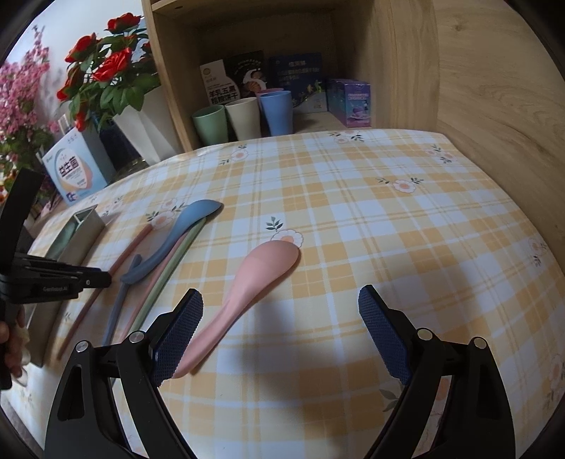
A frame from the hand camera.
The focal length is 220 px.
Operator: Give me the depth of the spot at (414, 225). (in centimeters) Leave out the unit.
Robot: 19.0
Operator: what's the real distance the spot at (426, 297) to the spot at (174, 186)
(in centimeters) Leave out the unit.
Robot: 37.1
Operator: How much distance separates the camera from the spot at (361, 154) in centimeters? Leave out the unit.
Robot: 30.7
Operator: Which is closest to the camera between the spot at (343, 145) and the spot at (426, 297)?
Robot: spot at (426, 297)
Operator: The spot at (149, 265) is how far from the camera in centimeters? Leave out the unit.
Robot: 19.8
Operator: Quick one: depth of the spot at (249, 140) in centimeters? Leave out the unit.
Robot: 39.7
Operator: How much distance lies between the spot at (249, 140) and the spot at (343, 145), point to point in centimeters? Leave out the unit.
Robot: 17.9
